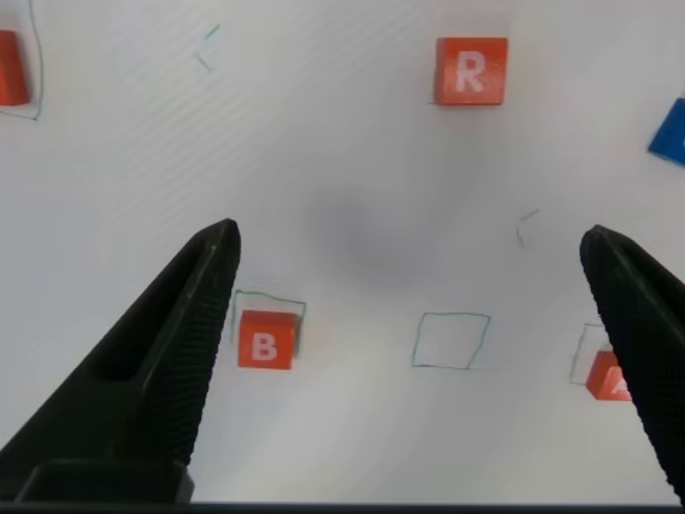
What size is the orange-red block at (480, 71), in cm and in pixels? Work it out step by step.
True size ≈ 3.1 cm
Endpoints: (437, 71), (505, 71)
Size in the image = 505 − 437 = 68 px
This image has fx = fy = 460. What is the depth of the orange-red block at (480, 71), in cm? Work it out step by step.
Distance = focal length × true size ÷ size in the image = 460 × 3.1 ÷ 68 = 21.0 cm
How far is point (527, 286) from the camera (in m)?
0.275
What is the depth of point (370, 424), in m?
0.304
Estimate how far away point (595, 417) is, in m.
0.326
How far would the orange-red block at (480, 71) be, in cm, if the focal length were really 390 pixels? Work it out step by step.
Distance = focal length × true size ÷ size in the image = 390 × 3.1 ÷ 68 = 17.8 cm
